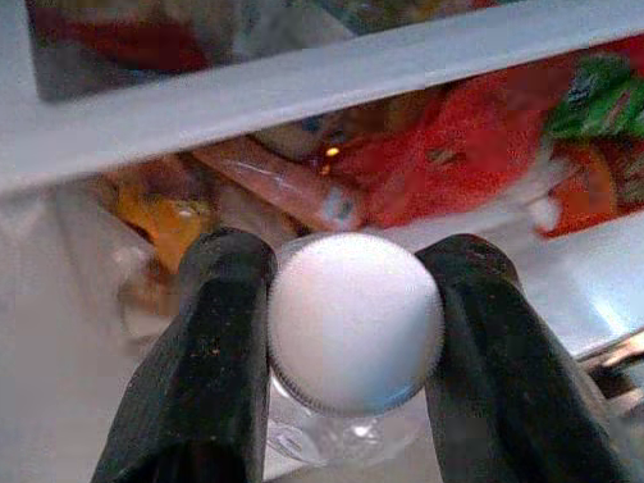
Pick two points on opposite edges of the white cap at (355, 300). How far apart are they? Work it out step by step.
Actual span ≈ 2.9 cm
Endpoints: (355, 233), (355, 415)
Span in pixels = 415 − 233 = 182 px
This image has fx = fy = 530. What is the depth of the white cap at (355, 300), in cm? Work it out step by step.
Distance = focal length × actual span ÷ span in pixels = 530 × 2.9 ÷ 182 = 8.4 cm
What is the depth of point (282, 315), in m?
0.084
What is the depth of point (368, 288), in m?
0.085
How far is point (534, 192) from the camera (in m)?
0.411
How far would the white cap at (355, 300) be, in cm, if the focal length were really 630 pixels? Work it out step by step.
Distance = focal length × actual span ÷ span in pixels = 630 × 2.9 ÷ 182 = 10.0 cm
